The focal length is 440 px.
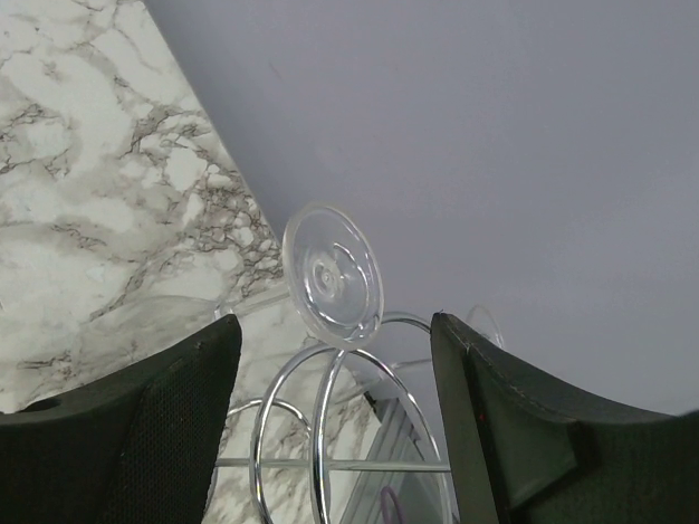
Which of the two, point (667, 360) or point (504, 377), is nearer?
point (504, 377)

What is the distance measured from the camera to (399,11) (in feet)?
1.38

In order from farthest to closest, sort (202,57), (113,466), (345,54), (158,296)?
(202,57) → (345,54) → (158,296) → (113,466)

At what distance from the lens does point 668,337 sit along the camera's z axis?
1.521 ft

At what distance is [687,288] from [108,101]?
586 mm

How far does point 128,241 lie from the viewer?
1.250ft

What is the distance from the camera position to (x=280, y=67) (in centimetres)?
49.0

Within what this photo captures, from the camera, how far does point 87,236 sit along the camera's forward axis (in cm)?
35.2

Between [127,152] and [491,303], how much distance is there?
42.6 centimetres

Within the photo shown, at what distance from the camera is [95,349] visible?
336 millimetres

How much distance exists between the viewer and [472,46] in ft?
1.35

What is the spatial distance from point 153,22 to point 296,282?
425mm

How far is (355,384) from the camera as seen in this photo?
1.998ft

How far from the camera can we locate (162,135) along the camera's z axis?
17.22 inches

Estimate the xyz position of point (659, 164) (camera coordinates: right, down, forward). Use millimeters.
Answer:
(283, -89, 392)

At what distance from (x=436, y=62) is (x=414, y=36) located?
3.2 centimetres

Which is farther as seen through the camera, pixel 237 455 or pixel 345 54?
pixel 345 54

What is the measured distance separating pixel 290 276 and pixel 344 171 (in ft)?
1.18

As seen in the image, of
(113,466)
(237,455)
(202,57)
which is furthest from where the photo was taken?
(202,57)

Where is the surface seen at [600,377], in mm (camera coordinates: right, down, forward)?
(304, 139, 519)

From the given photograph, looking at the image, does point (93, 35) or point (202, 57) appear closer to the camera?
point (93, 35)

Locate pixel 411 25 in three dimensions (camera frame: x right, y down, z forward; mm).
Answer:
(60, -229, 423)

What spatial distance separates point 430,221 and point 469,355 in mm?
421
